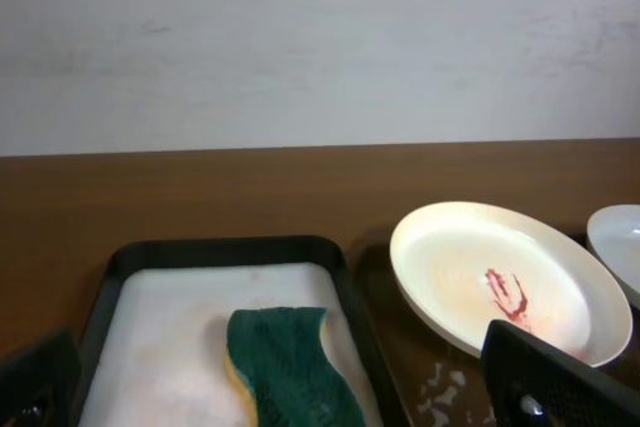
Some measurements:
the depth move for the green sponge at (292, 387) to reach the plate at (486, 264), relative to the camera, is farther
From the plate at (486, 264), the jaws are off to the left as seen in the photo.
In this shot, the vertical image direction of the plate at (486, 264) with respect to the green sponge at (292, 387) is up.
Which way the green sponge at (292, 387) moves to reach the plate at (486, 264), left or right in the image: right.
